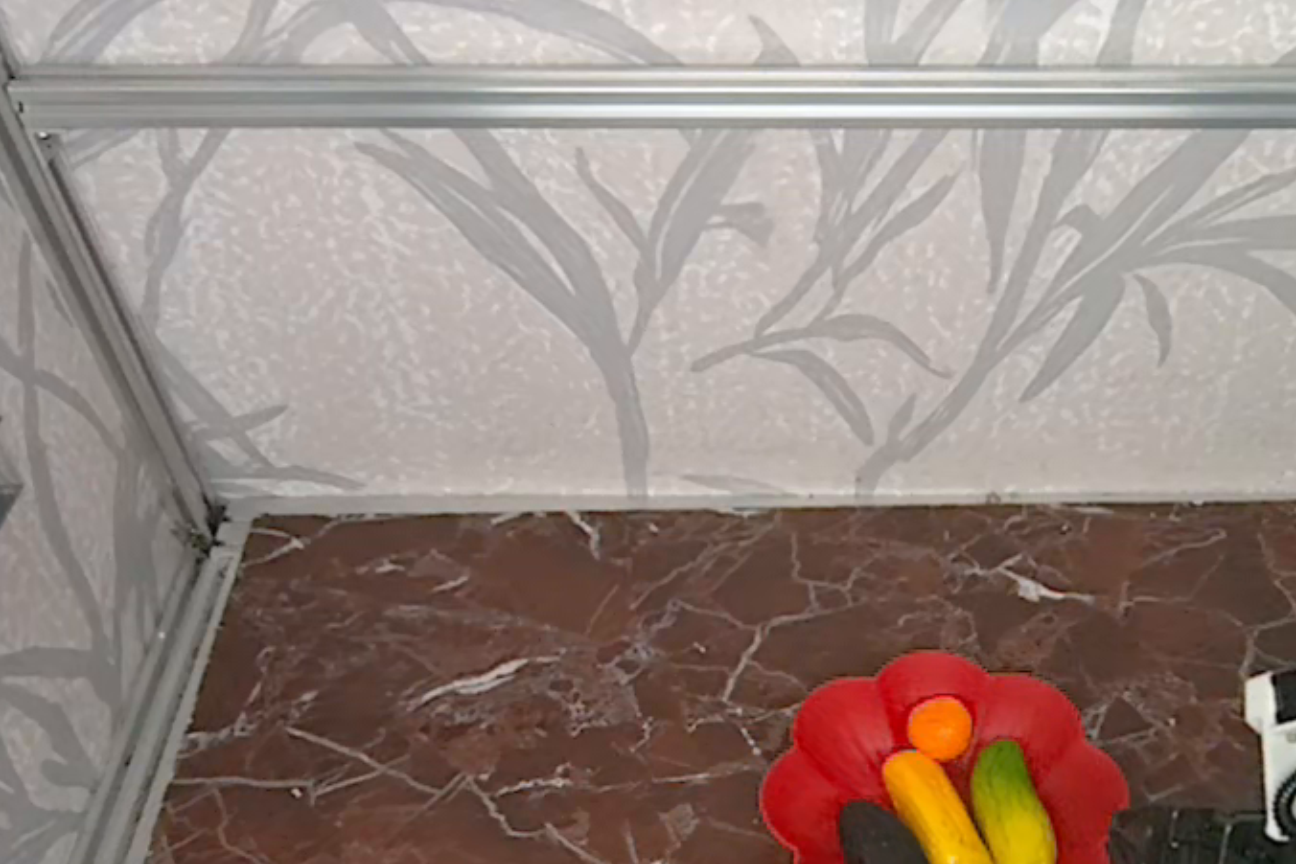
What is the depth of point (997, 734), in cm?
105.8
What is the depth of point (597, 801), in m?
1.045
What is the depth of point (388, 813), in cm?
104.2
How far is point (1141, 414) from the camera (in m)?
1.216
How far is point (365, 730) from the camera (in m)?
1.093
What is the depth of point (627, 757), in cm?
107.4
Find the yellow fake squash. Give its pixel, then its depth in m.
(949, 834), 0.980 m
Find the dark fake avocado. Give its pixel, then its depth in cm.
(882, 855), 96.9 cm
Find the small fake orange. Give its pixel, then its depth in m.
(940, 727), 1.045 m
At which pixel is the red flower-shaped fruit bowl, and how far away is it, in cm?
(844, 732), 106.2 cm
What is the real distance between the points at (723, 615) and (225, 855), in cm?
41.8
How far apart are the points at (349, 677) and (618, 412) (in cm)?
31.3
